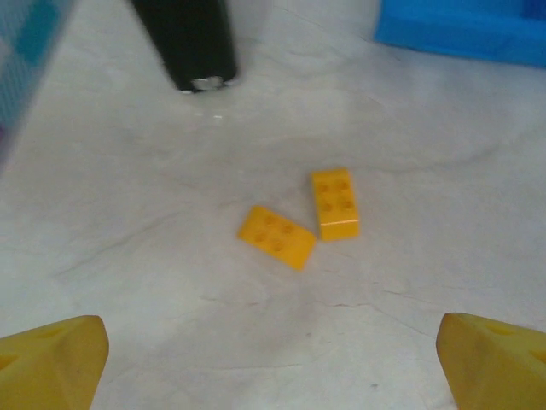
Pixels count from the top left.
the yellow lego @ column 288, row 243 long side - 2 in
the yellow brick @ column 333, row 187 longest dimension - 2 in
